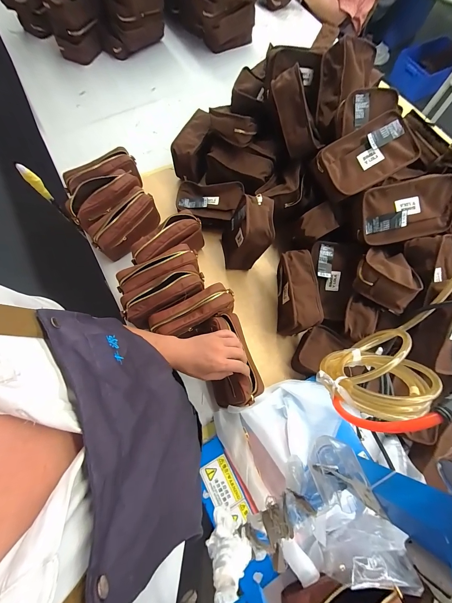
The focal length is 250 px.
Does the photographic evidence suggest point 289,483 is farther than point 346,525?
No

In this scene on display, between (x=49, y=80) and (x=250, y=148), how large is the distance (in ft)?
2.649

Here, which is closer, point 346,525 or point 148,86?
point 346,525

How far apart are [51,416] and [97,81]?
47.16 inches

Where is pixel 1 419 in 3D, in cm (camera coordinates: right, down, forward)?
(-15.5, 8.1, 17.4)

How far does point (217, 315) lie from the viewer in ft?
1.875

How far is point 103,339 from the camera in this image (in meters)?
0.293

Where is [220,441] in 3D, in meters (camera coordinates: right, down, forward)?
(-0.012, 0.299, 0.537)

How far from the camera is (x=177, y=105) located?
0.850 metres

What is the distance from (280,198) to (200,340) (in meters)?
0.425

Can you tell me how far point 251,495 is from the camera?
505 mm

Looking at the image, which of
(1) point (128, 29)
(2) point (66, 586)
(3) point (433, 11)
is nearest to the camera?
(2) point (66, 586)

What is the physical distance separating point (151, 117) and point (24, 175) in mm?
428

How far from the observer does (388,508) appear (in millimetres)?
299

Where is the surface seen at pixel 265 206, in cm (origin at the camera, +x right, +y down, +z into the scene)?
(9.1, -21.8, 57.6)

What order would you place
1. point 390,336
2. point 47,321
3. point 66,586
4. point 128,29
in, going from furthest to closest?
point 128,29 → point 390,336 → point 47,321 → point 66,586

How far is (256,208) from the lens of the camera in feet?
1.854

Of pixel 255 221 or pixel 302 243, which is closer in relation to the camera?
pixel 255 221

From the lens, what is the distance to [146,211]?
64.9 cm

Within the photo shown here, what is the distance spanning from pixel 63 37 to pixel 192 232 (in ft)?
3.116

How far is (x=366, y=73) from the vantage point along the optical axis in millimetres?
630

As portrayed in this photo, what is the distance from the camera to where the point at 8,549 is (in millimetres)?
146

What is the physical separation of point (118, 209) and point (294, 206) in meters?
0.440
